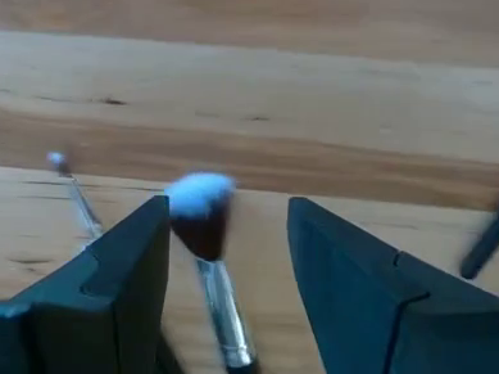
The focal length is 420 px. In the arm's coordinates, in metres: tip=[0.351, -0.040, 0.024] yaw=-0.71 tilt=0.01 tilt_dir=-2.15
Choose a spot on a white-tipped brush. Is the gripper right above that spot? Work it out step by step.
White-tipped brush: pixel (200, 201)
Spot straight below the gripper: (230, 182)
Error right in the picture ≈ -0.009 m
Error up in the picture ≈ -0.006 m
Picture right, in the arm's axes = (cos(yaw), sin(yaw)) = (cos(-0.71), sin(-0.71)) = (0.758, -0.652)
Picture up, in the arm's axes = (-sin(yaw), cos(yaw)) = (0.652, 0.758)
Move = error right × picture right + error up × picture up = -0.009 × (0.758, -0.652) + (-0.006) × (0.652, 0.758) = (-0.011, 0.001) m
New position = tip + move = (0.351, -0.040) + (-0.011, 0.001) = (0.340, -0.039) m
Length of the move = √((-0.011)² + 0.001²) = 0.011 m
Lined up (within 0.02 m)? 0.011 < 0.02, so yes
